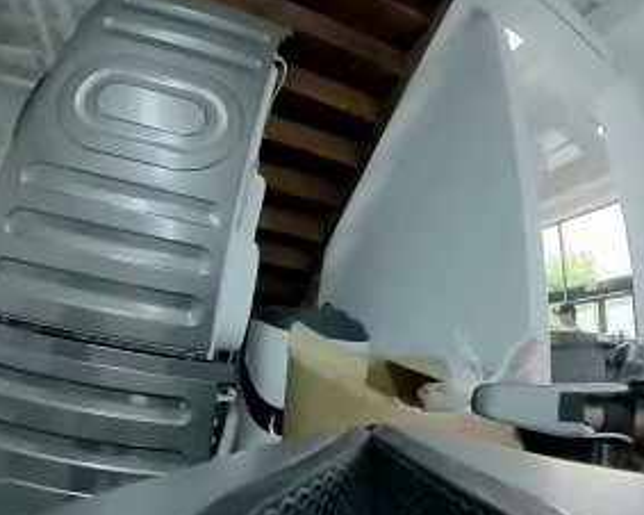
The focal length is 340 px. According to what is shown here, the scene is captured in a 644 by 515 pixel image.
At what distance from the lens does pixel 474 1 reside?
1200mm

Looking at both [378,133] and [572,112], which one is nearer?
[378,133]

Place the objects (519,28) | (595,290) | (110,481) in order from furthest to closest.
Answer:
(595,290) > (519,28) > (110,481)

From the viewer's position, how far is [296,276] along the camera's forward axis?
2.531m

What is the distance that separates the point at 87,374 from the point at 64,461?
0.512 ft

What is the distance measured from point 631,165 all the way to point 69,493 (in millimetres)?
2285

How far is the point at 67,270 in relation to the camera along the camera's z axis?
1.775 feet

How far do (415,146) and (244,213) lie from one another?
1189 millimetres

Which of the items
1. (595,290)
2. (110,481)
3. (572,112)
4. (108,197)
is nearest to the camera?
(110,481)

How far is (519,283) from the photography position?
3.016 feet

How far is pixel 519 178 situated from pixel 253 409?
123.4 centimetres

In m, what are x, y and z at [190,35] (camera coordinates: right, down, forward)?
(-0.322, -0.525, 0.722)

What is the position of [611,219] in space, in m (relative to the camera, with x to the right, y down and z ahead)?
(4.317, -0.587, 4.128)

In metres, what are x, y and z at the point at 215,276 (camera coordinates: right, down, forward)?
(-0.202, 0.036, 0.641)

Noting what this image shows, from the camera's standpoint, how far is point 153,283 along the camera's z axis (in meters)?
0.594

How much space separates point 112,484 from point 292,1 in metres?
1.818

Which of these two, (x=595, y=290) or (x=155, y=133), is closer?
(x=155, y=133)

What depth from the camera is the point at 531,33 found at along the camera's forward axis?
1267mm

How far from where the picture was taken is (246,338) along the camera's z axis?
4.768ft

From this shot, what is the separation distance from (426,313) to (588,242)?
4720 mm

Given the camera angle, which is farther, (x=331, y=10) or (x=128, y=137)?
(x=331, y=10)

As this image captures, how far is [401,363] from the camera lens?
0.941m

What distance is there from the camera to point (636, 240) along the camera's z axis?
122.2cm
